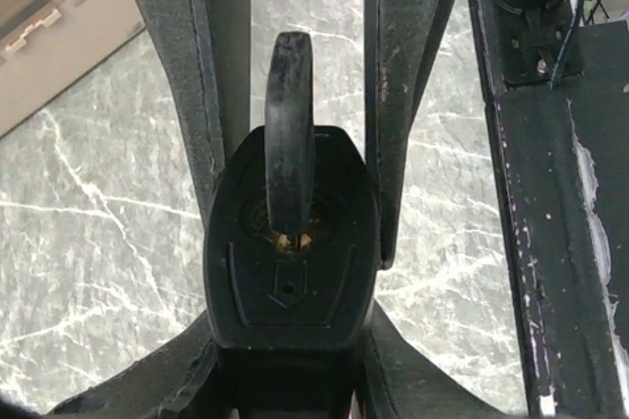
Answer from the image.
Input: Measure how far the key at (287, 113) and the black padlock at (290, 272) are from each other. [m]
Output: 0.026
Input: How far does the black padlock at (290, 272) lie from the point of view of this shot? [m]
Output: 0.095
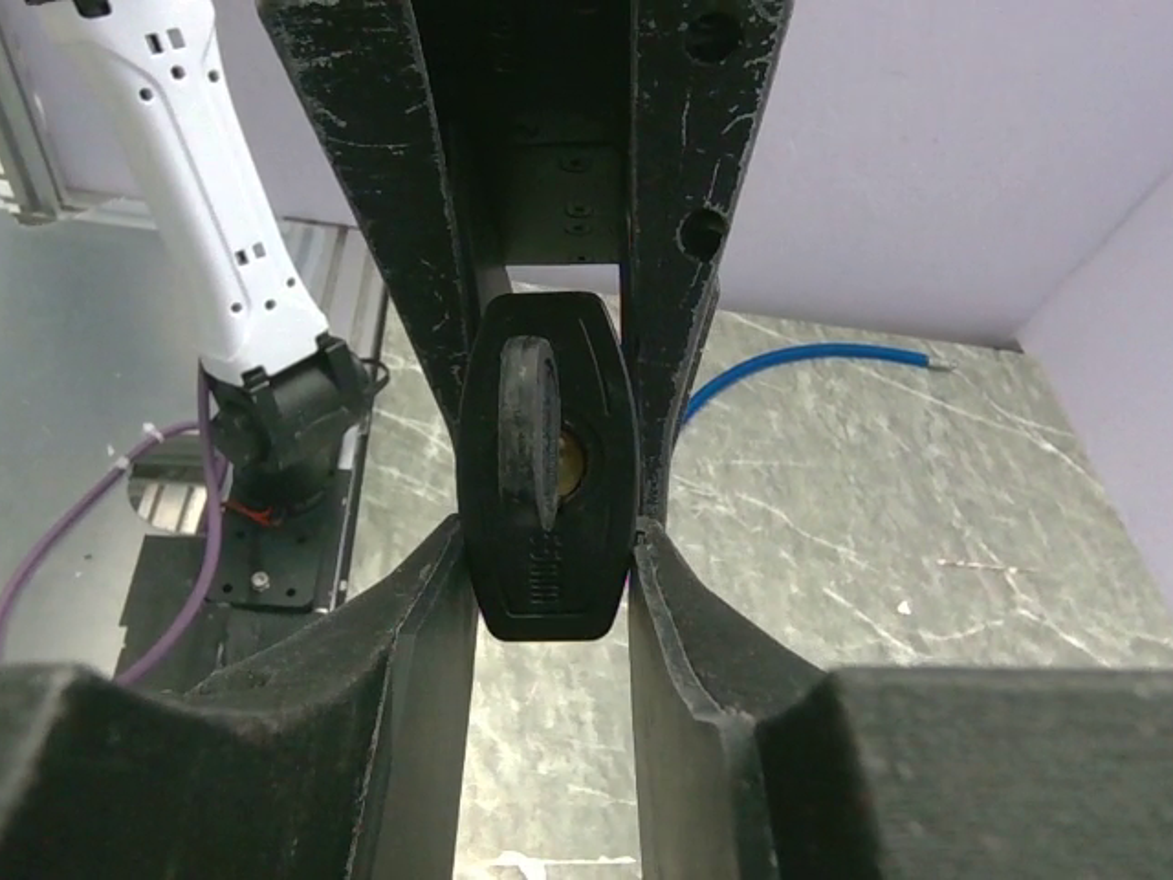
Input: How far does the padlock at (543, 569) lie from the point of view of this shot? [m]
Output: 0.128
